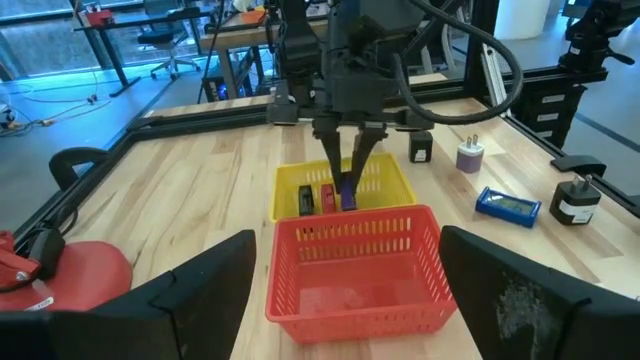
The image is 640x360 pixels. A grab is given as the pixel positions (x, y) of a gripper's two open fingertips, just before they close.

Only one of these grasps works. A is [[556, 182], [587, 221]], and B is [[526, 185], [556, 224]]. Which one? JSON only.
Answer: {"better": "A", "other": "misses"}

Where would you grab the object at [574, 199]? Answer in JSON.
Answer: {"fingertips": [[542, 191], [609, 210]]}

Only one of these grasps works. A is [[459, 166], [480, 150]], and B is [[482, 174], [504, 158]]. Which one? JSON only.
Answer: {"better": "A", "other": "misses"}

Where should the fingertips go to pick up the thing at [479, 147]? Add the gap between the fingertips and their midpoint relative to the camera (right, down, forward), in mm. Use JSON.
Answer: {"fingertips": [[449, 156], [490, 160]], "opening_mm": 55, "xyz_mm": [211, -35, 462]}

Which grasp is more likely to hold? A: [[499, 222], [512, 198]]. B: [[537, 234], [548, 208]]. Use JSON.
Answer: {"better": "A", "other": "slips"}

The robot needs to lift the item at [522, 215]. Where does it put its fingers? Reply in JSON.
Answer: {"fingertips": [[472, 200], [544, 219]]}

